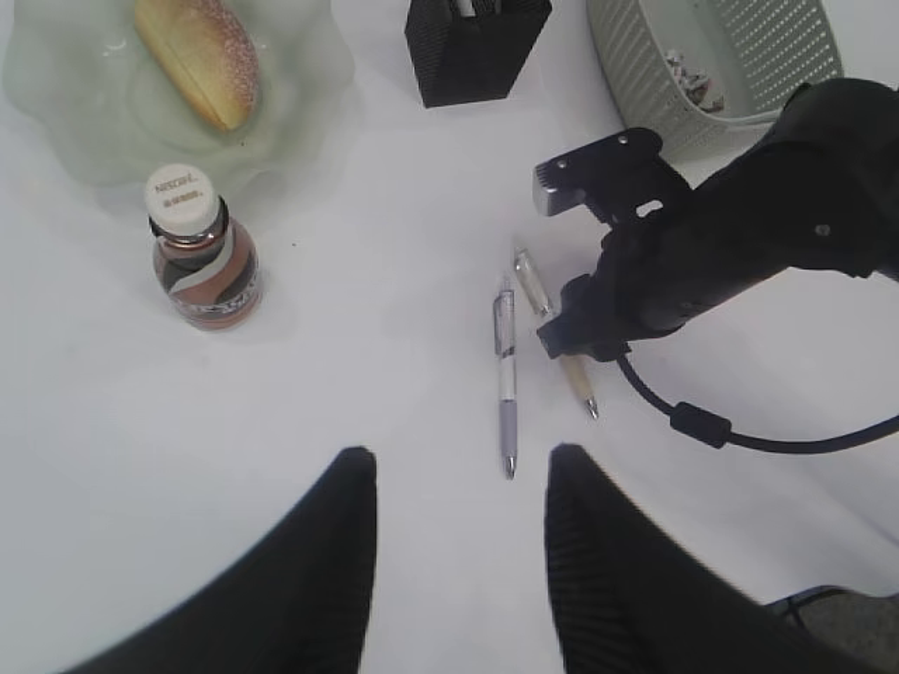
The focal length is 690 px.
In the image, does the white cap at pixel (183, 200) appear up or down from the pen holder at pixel (469, 59)?

down

With the white cap at pixel (183, 200) as reference, answer right or left: where is the pen holder at pixel (469, 59) in the image?

right

If the robot picked up the pen holder at pixel (469, 59) and carried it to the white cap at pixel (183, 200), would that object end up farther from the camera or closer to it than where it started?

closer

